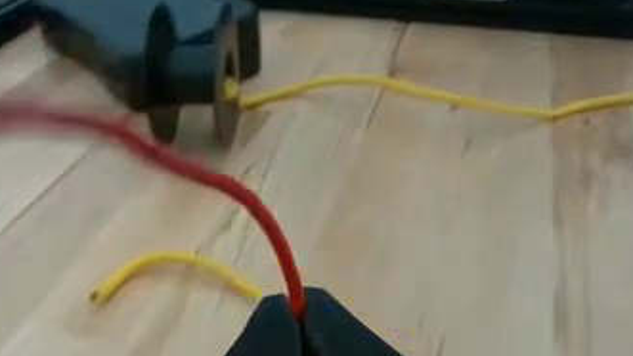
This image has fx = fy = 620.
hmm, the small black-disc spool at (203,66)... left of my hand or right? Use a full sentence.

To reach the small black-disc spool at (203,66), the hand has to go left.

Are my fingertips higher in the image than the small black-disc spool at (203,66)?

No.

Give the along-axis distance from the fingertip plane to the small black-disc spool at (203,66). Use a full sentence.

Projected onto the approach axis, the distance from the fingertips to the small black-disc spool at (203,66) comes to 196 millimetres.

